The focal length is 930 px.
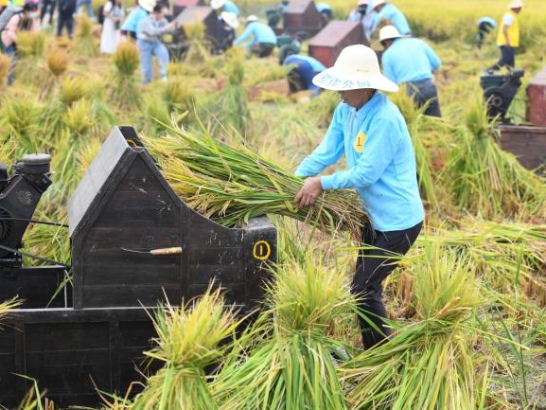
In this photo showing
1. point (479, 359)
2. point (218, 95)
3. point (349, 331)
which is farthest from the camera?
point (218, 95)

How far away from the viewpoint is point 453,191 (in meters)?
8.28

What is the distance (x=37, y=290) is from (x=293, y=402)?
1881 millimetres

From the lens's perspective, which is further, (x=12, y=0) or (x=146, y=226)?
(x=12, y=0)

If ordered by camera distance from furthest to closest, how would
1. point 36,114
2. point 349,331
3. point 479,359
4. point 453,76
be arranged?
point 453,76 > point 36,114 > point 349,331 > point 479,359

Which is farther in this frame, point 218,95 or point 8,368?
point 218,95

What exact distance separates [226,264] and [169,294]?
298 mm

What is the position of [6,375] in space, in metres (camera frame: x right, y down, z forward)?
(-1.24, 0.79, 4.31)

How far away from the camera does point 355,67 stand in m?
4.60

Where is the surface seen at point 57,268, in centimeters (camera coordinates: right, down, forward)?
(-115, 34, 495)

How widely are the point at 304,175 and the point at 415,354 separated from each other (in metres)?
1.40

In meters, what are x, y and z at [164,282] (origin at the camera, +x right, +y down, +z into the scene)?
(-0.50, 0.36, 4.29)

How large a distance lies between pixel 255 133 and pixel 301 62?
378 centimetres

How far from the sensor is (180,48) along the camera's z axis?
16610mm

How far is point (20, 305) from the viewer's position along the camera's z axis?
4.87m

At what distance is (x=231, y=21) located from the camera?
19153 mm

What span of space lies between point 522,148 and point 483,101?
62 cm

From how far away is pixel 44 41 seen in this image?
38.6 ft

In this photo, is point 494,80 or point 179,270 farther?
point 494,80

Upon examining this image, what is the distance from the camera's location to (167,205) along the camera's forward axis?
4222mm

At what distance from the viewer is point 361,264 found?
15.3 feet

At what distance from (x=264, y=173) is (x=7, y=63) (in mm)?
6269

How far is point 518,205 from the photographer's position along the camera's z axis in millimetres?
8066
